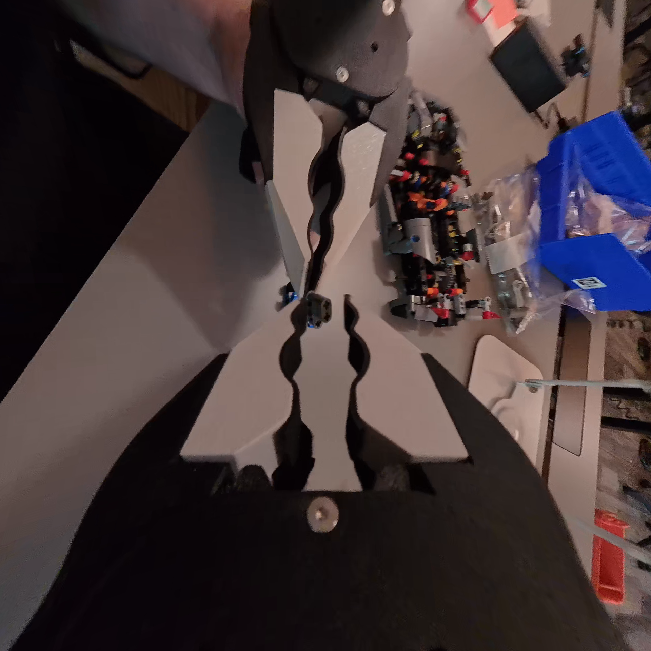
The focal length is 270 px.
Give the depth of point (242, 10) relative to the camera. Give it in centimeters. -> I'd estimate 16.1 cm.
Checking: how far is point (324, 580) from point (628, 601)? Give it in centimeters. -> Around 376.4 cm.
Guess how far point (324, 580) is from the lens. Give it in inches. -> Point (324, 580) sits about 1.6 in away.
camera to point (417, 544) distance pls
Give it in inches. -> Close to 1.8 in.
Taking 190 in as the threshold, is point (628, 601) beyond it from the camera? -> No.
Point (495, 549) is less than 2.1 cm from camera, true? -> No.
